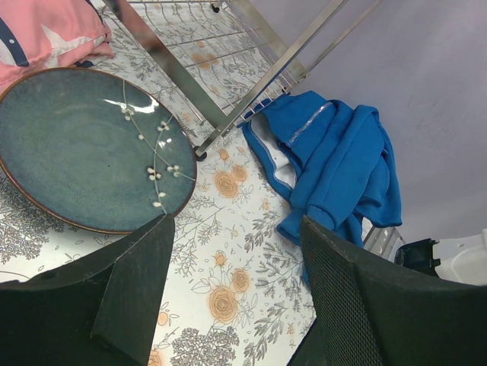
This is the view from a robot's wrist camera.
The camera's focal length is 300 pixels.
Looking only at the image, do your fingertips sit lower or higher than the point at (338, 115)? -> Lower
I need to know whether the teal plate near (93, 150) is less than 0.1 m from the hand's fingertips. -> No
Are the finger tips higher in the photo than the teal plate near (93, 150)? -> No
